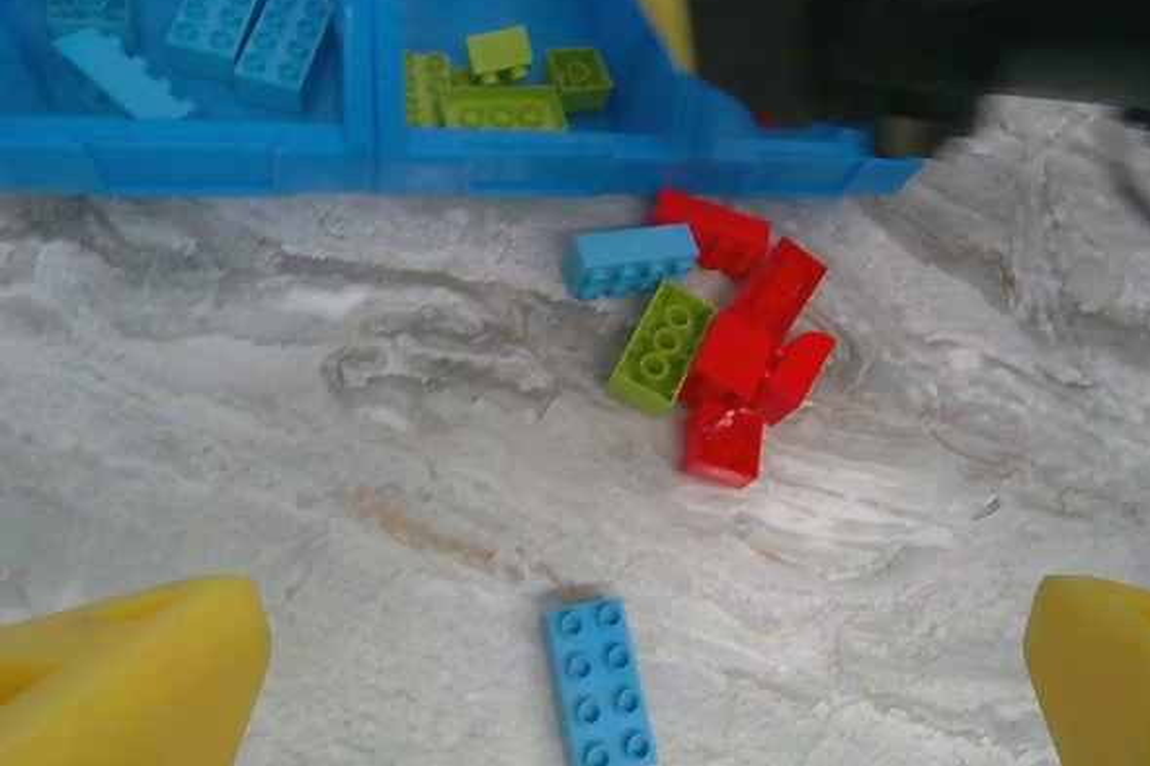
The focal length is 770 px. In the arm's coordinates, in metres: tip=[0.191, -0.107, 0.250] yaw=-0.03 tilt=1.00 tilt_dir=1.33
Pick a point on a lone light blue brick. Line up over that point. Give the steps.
Lone light blue brick: pixel (602, 688)
Going straight down, the gripper lands at: (453, 723)
Error right in the image ~ 0.054 m
Error up in the image ~ 0.013 m
Image right, in the arm's axes = (cos(yaw), sin(yaw)) = (cos(-0.03), sin(-0.03)) = (1.000, -0.030)
Image up, in the arm's axes = (-sin(yaw), cos(yaw)) = (0.030, 1.000)
Move = error right * image right + error up * image up = 0.054 * (1.000, -0.030) + 0.013 * (0.030, 1.000) = (0.054, 0.011) m
Target = tip + move = (0.191, -0.107) + (0.054, 0.011) = (0.245, -0.096) m
Distance to move = sqrt(0.054**2 + 0.011**2) = 0.055 m
Lined up before moving (within 0.02 m)? 0.055 >= 0.02, so no
